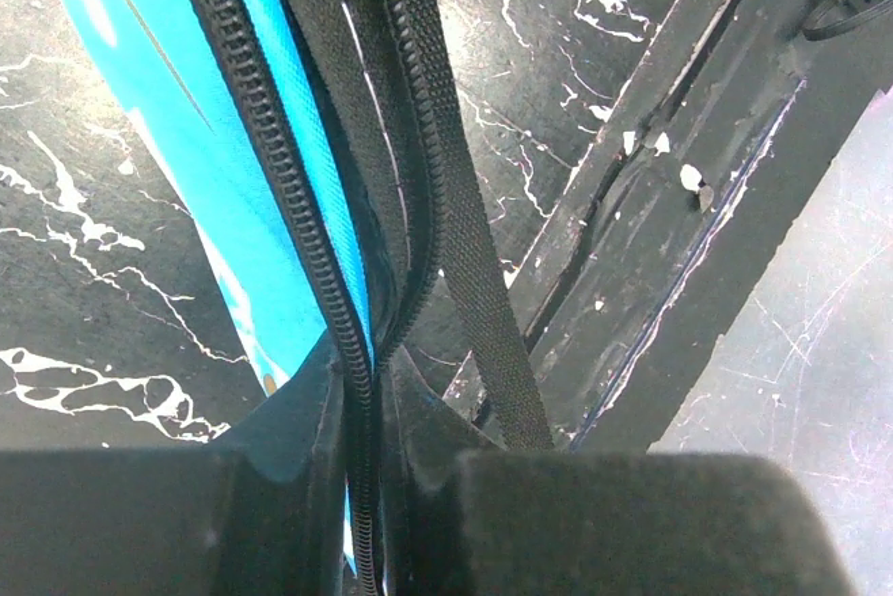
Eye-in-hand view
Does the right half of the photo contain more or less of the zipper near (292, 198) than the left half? Less
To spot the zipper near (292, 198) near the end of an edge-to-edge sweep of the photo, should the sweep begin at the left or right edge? Right
